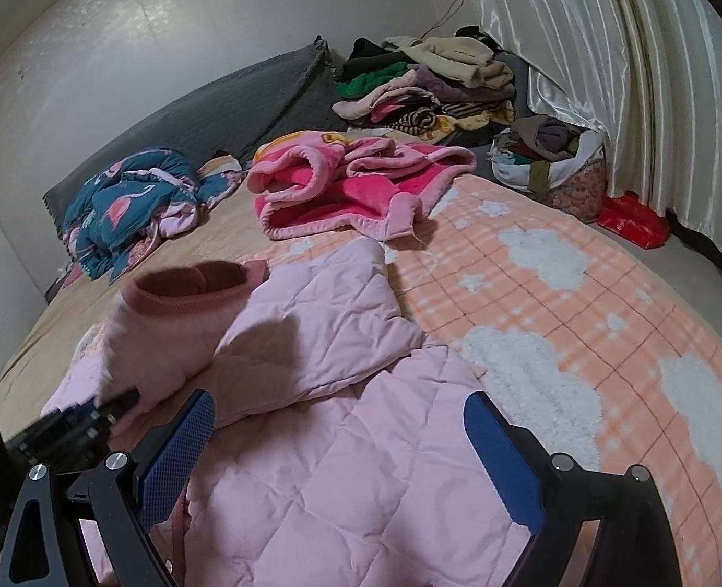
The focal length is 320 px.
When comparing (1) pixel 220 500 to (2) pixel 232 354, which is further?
(2) pixel 232 354

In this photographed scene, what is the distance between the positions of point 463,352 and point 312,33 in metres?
2.19

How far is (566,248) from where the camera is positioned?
351mm

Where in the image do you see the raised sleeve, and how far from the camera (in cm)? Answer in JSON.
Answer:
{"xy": [170, 325], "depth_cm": 18.9}

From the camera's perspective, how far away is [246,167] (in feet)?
5.09

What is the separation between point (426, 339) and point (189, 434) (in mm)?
229

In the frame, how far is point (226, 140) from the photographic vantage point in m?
1.61

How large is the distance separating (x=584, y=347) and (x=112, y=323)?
0.38 meters

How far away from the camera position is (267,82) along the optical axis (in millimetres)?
1543

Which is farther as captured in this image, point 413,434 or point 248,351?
point 248,351

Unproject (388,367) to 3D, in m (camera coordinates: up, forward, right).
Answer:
(-0.062, 0.265, 0.024)

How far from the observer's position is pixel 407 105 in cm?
132.1

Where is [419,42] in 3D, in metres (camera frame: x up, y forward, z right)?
(1.432, 1.387, 0.358)

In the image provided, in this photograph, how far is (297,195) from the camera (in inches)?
23.79

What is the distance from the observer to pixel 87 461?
0.350 ft

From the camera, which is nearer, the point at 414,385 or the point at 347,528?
the point at 347,528

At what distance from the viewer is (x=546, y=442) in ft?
0.63

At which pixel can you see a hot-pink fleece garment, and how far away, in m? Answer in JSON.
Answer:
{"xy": [342, 189], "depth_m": 0.622}

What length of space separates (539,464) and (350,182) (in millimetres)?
607
